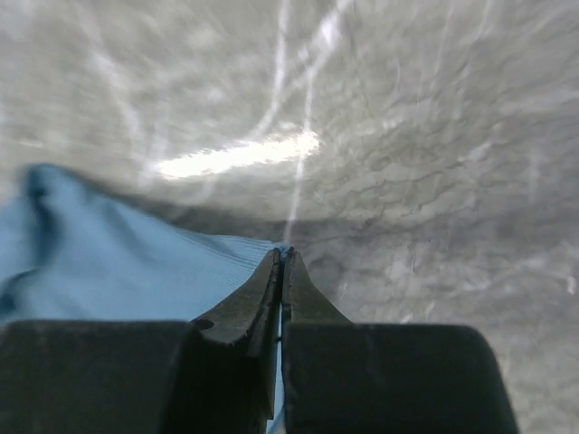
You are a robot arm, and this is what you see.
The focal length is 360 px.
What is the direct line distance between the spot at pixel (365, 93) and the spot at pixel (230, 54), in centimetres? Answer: The direct distance between the spot at pixel (365, 93) and the spot at pixel (230, 54) works out to 8.5 centimetres.
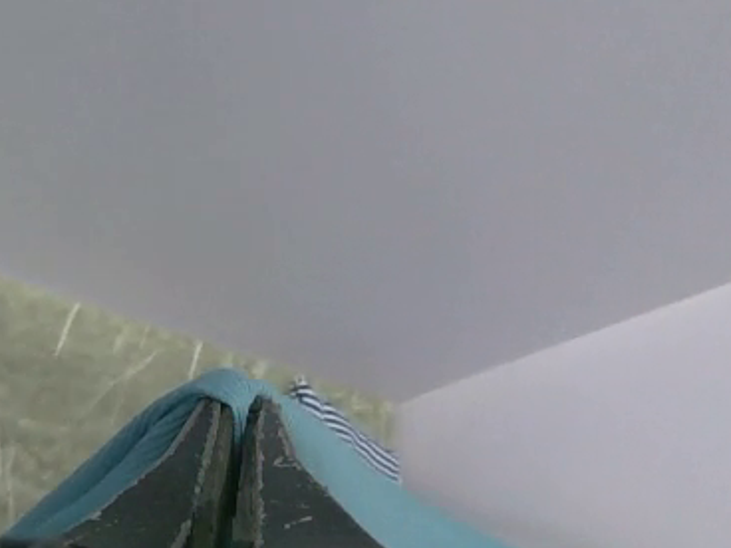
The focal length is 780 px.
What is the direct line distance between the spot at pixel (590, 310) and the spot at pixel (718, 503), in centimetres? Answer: The direct distance between the spot at pixel (590, 310) and the spot at pixel (718, 503) works out to 22.6 centimetres.
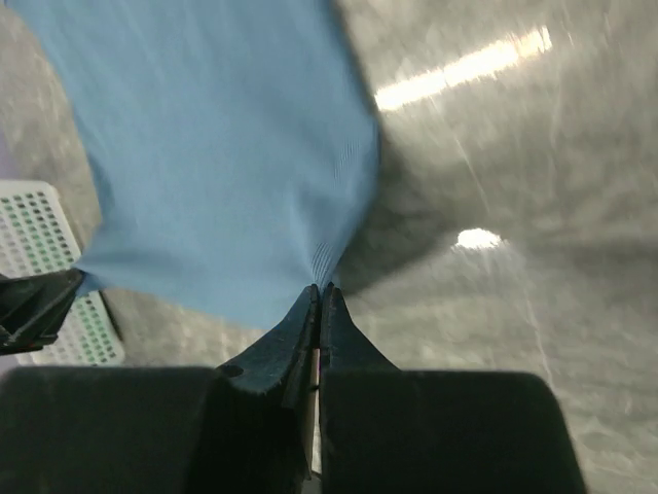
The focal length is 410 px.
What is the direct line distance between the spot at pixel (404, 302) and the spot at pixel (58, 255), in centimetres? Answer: The direct distance between the spot at pixel (404, 302) and the spot at pixel (58, 255) works out to 51.9 centimetres.
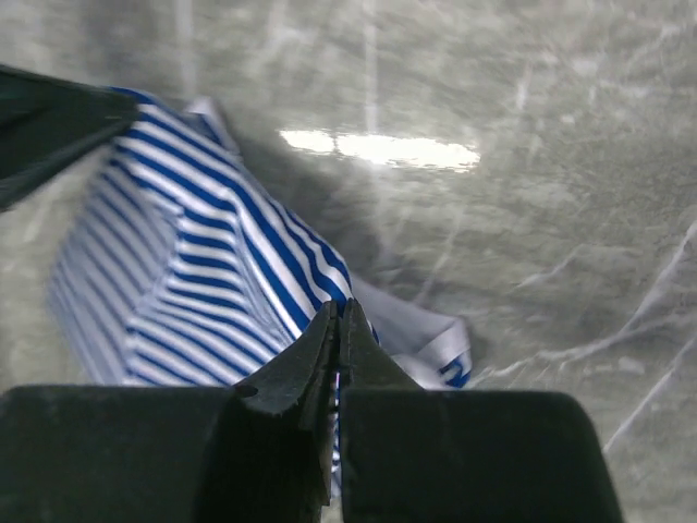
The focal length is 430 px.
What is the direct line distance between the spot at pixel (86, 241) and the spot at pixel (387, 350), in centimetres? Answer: The direct distance between the spot at pixel (86, 241) and the spot at pixel (387, 350) works out to 17.9 centimetres.
